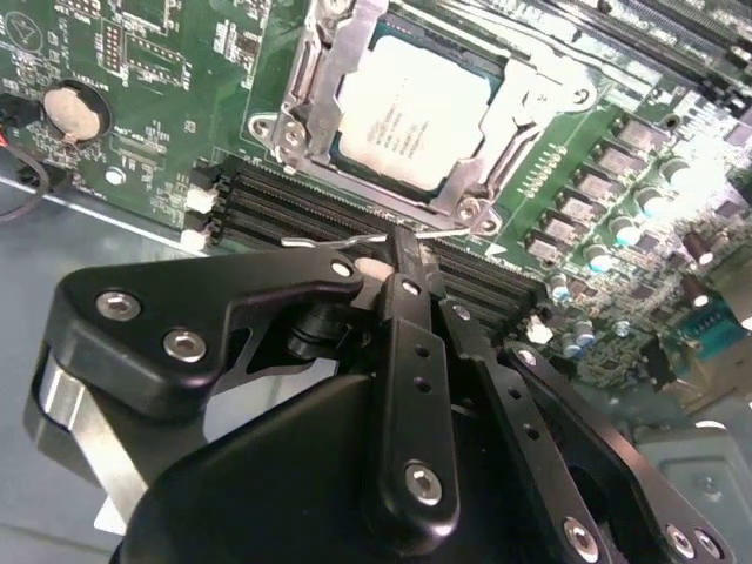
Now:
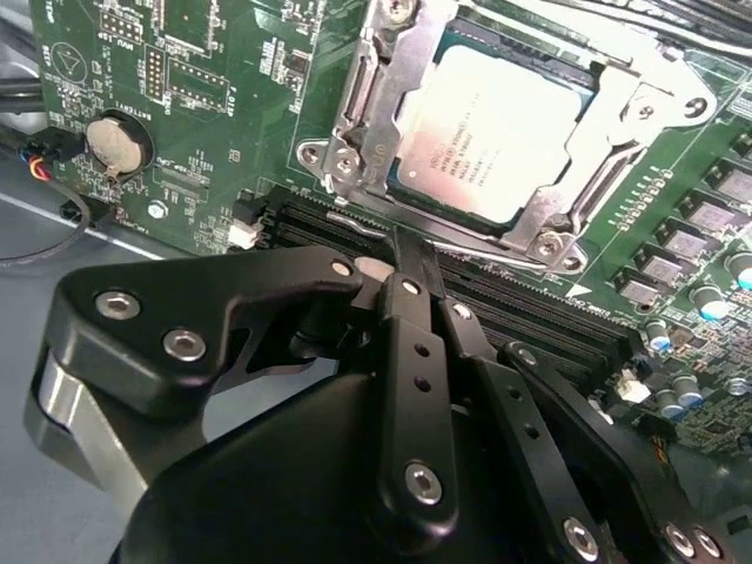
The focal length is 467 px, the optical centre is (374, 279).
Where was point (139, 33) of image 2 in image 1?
[96, 8]
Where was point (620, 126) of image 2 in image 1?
[523, 109]
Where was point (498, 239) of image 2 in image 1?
[427, 204]
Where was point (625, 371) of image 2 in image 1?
[533, 317]
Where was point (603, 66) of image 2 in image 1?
[507, 59]
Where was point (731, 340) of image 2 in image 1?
[616, 289]
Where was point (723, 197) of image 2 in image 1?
[604, 170]
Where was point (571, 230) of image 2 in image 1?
[487, 197]
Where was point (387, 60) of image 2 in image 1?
[328, 45]
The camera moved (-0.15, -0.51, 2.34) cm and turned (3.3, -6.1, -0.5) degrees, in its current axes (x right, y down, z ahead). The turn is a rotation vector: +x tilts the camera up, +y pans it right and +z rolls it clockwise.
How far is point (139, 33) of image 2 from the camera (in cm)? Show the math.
Same point in image 1: (96, 8)
Lens distortion: small
With the camera's turn undone = (96, 8) rotated by (-3.3, 6.1, 0.5) degrees = (169, 54)
Parallax in x = 169 - 139 = 30 px
Pixels from centre = 169 - 374 = -205 px
Depth = (focal length * move right - pixels from centre * move ahead) / parallax = (467 * (-0.15) - (-205) * 2.34) / 30 = (-70.05 - (-479.7)) / 30 = 409.65 / 30 = 13.7 cm
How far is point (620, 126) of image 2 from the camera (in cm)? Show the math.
Same point in image 1: (523, 109)
Lens distortion: small
With the camera's turn undone = (523, 109) rotated by (-3.3, 6.1, 0.5) degrees = (578, 134)
Parallax in x = 578 - 620 = -42 px
Pixels from centre = 578 - 374 = 204 px
Depth = (focal length * move right - pixels from centre * move ahead) / parallax = (467 * (-0.15) - 204 * 2.34) / (-42) = (-70.05 - 477.36) / (-42) = -547.41 / (-42) = 13.0 cm
